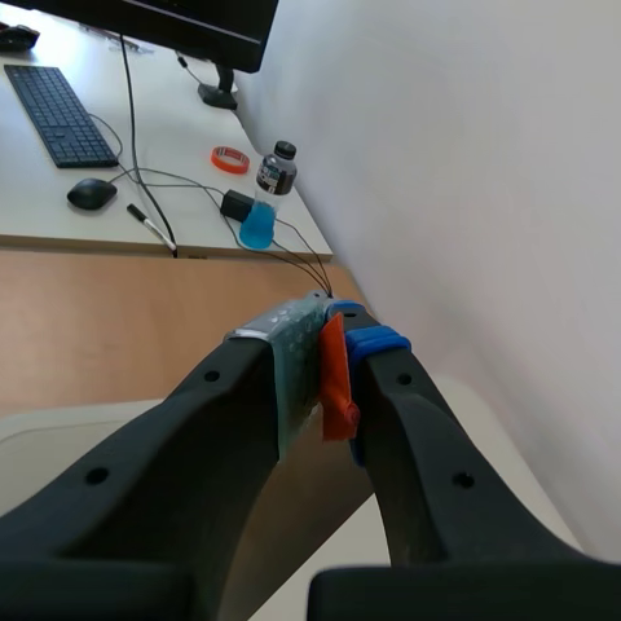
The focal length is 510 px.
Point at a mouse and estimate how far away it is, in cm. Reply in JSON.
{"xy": [89, 194], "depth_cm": 89.7}
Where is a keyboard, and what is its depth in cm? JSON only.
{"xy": [75, 145], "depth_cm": 100.1}
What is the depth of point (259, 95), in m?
1.466
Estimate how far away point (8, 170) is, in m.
0.893
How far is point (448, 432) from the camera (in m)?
0.075
